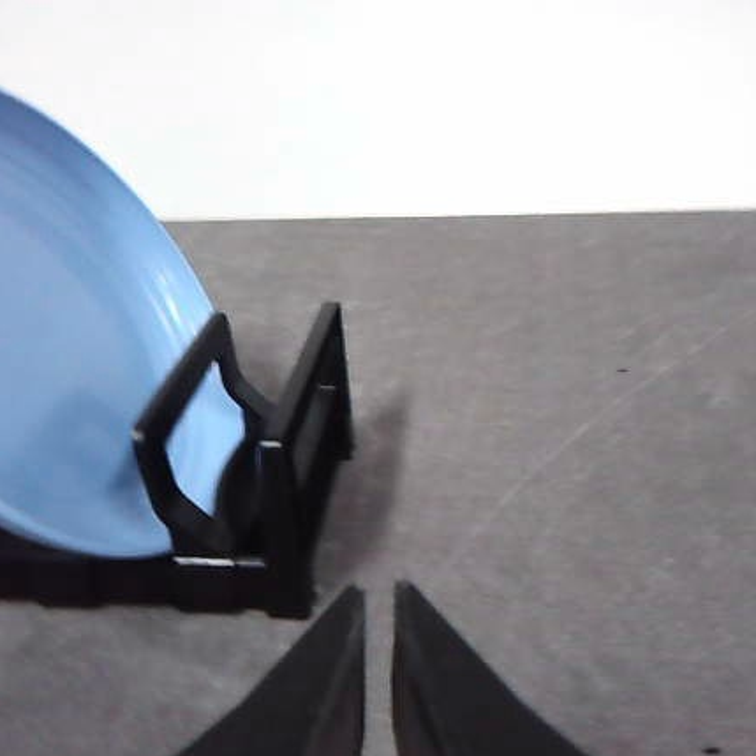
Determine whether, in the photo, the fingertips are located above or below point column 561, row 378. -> below
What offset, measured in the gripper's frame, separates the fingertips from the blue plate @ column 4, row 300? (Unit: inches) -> 5.8 inches left / 0.1 inches up / 8.2 inches forward
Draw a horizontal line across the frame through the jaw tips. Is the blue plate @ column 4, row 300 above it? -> yes
